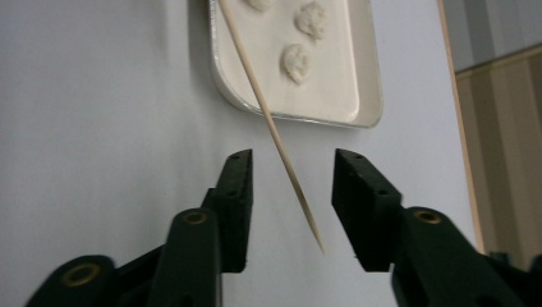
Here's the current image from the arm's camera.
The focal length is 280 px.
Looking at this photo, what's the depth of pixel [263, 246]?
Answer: 15.6 cm.
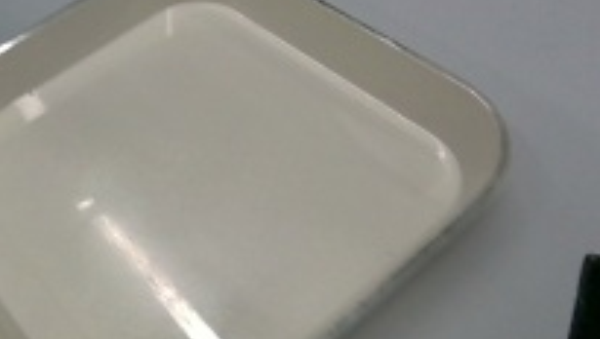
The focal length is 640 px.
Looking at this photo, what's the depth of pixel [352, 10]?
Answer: 24.7 cm.
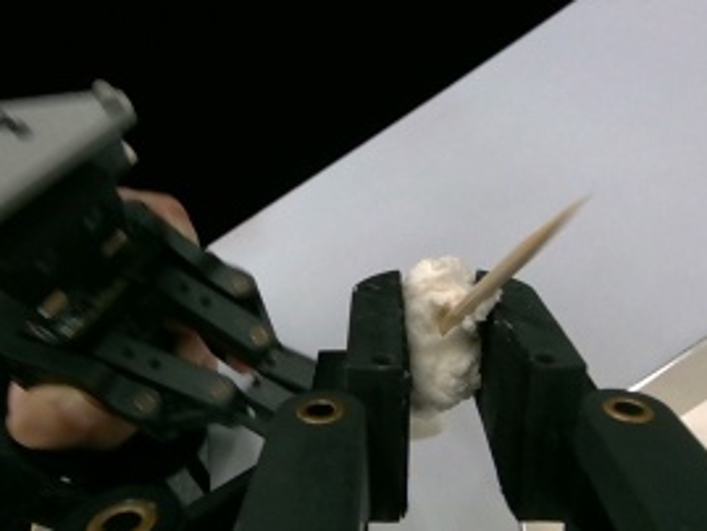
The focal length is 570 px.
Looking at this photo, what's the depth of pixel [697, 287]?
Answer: 21.0 cm.
